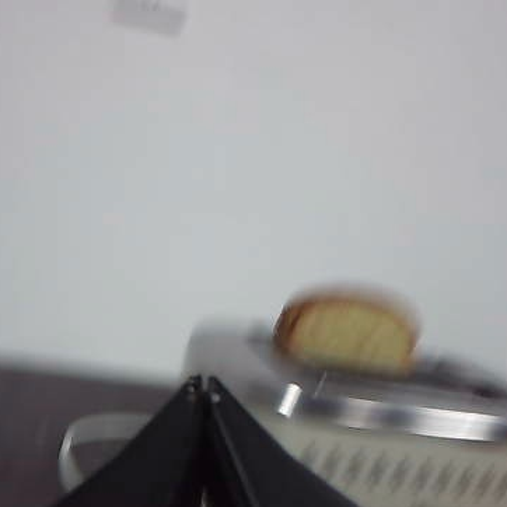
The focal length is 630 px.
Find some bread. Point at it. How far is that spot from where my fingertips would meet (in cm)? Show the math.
Where the fingertips would meet: at (202, 398), depth ≈ 13.3 cm
Bread: at (355, 328), depth ≈ 44.0 cm
Ahead = object depth - fingertip depth = 44.0 - 13.3 = 30.7 cm
Right of the fingertips ≈ 10.6 cm
Down from the fingertips ≈ 1.4 cm
Total distance = √(ahead² + right² + down²) = √(30.7² + 10.6² + 1.4²) = 32.5 cm
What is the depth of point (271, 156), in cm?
82.7
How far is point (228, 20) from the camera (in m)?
0.783
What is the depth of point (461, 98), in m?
0.864
